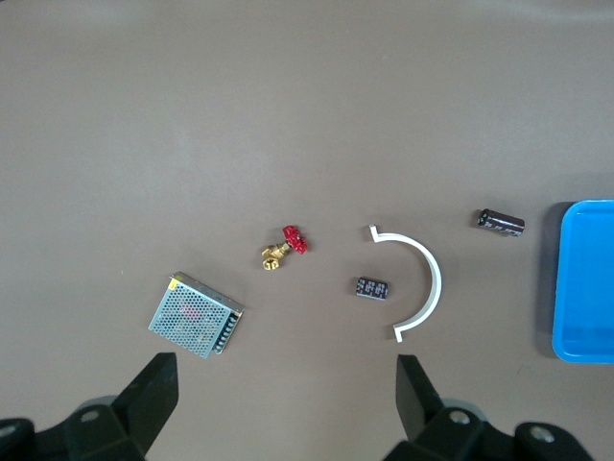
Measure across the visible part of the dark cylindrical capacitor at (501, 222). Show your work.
Actual size ~ 7.1 cm
Endpoints: (477, 216), (523, 229)
Apparent size = sqrt((523 - 477)**2 + (229 - 216)**2) = 48 px
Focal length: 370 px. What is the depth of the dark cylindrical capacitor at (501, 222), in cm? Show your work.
Depth = focal length * actual size / apparent size = 370 * 7.1 / 48 = 54.7 cm
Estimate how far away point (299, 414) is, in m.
0.661
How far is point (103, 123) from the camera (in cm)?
60.8
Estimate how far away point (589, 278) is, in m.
0.608
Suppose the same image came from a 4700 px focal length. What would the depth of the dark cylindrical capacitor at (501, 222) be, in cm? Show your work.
Depth = focal length * actual size / apparent size = 4700 * 7.1 / 48 = 695.2 cm
